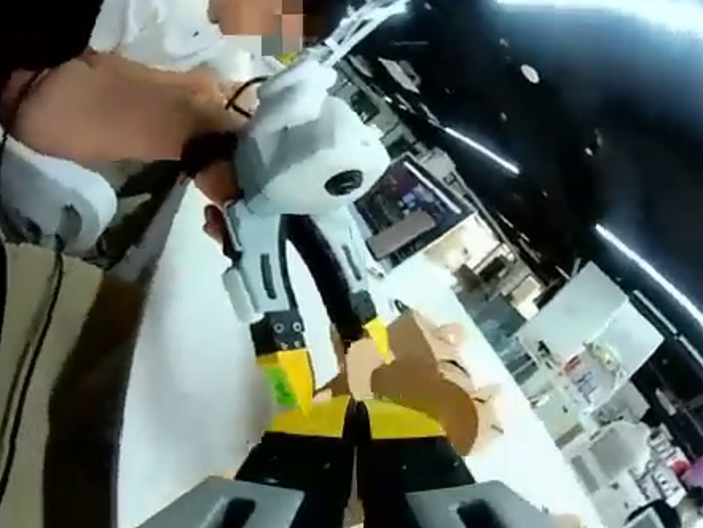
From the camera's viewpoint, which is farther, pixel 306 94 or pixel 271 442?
pixel 306 94

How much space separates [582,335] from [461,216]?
460.8 cm

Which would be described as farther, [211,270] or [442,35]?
[442,35]

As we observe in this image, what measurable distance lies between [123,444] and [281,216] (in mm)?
146

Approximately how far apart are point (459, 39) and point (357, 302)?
396.3cm

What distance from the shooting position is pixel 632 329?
2908 mm

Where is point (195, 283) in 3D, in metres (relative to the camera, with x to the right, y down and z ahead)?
(-0.134, 0.018, 0.266)

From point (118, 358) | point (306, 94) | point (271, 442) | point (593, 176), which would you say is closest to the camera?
point (271, 442)

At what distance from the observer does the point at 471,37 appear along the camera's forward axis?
110.95 inches

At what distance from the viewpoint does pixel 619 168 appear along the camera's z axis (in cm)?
231.4

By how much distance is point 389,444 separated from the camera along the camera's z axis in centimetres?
8.1

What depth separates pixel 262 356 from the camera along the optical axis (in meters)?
0.14

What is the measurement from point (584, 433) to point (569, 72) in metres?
3.19

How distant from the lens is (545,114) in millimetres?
2819

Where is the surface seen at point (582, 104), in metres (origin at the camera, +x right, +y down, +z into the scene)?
(2.023, -1.354, 2.175)

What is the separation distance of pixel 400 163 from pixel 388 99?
189.23 inches

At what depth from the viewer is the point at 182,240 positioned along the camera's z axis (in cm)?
29.1

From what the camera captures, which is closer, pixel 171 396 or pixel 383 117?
pixel 171 396

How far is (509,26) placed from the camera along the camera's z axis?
2174 millimetres

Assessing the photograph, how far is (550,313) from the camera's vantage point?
4473mm

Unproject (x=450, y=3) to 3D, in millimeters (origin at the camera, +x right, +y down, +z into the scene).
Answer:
(1005, -2620, 2551)

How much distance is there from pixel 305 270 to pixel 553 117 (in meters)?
3.45

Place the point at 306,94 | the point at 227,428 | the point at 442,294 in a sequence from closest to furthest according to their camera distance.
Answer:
1. the point at 306,94
2. the point at 227,428
3. the point at 442,294
